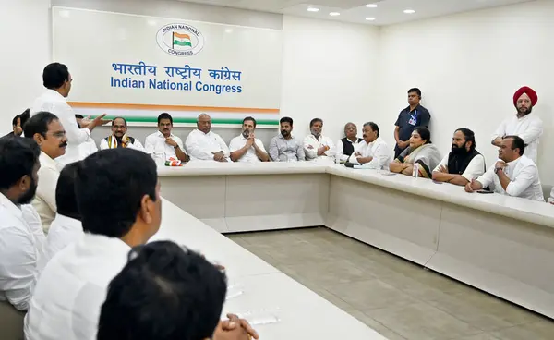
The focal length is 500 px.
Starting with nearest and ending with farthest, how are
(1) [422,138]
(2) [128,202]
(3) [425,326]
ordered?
(2) [128,202]
(3) [425,326]
(1) [422,138]

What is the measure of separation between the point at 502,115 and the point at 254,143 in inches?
128

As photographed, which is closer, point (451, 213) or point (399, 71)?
point (451, 213)

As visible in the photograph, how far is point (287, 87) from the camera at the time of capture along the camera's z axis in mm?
7789

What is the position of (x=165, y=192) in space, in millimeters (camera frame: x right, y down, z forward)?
(-1102, 224, 5000)

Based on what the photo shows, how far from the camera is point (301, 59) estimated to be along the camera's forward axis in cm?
785

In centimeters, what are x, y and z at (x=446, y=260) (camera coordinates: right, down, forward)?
(143, 76, 426)

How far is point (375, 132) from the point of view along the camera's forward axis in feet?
19.5

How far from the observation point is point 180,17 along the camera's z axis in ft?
22.7

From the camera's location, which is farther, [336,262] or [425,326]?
[336,262]

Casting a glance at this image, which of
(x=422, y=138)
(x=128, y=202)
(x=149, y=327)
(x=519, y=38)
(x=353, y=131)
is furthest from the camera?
(x=353, y=131)

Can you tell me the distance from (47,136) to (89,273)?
196cm

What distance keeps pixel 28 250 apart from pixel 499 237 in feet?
10.7

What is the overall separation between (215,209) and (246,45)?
3053 millimetres

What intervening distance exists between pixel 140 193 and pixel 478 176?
13.2 feet

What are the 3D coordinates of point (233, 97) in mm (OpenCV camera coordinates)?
(-640, -1057, 7359)

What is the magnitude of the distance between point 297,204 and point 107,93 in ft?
9.73

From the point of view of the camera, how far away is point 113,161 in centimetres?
130

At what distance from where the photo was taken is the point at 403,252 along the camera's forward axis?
4680 mm

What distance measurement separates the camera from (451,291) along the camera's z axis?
3936mm

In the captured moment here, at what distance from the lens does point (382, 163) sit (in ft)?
19.0

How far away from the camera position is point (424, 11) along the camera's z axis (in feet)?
23.0

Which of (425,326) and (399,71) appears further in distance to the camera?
(399,71)
